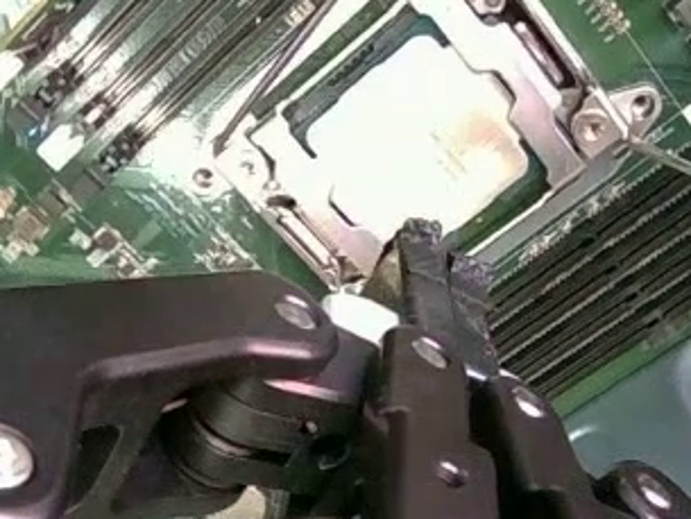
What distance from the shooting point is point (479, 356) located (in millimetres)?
131

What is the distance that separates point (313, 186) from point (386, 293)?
0.078 meters

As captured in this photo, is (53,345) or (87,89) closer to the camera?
(53,345)

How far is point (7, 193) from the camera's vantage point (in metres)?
0.236

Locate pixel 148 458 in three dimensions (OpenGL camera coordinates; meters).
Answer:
(-0.023, -0.024, -0.105)

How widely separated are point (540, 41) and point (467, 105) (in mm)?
21

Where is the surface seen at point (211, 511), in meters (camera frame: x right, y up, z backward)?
(-0.016, -0.031, -0.108)

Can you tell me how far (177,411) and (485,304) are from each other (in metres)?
0.063

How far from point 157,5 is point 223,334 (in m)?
0.132

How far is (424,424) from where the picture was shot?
0.323 ft

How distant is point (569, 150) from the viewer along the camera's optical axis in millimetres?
218

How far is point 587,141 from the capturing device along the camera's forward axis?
217mm

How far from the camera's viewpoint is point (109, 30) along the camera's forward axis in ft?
0.703

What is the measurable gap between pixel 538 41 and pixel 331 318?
0.363 feet

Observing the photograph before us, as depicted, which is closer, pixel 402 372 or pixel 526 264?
pixel 402 372

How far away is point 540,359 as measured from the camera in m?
0.247

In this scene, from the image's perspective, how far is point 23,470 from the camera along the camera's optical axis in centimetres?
7.0

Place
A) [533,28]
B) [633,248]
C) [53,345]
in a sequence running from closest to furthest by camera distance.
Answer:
[53,345]
[533,28]
[633,248]

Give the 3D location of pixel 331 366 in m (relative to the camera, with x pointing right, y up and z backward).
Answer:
(-0.002, -0.014, -0.115)

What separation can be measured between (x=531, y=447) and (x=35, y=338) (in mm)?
60

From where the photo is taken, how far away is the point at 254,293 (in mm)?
112

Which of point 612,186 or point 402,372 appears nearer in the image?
point 402,372

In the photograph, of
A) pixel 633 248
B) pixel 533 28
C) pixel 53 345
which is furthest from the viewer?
pixel 633 248
